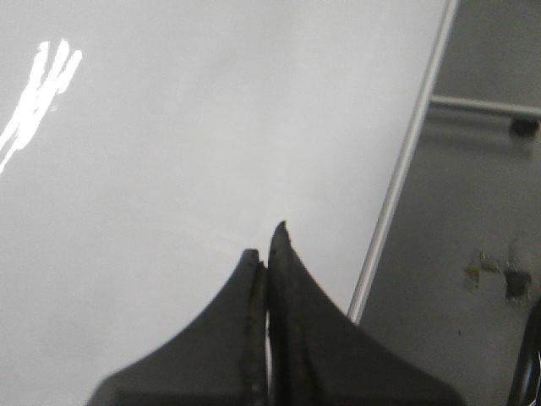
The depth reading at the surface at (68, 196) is 27.7 cm.
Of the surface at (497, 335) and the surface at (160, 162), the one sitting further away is the surface at (497, 335).
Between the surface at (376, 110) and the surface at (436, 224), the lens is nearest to the surface at (376, 110).
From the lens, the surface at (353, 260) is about 38.5 cm away.
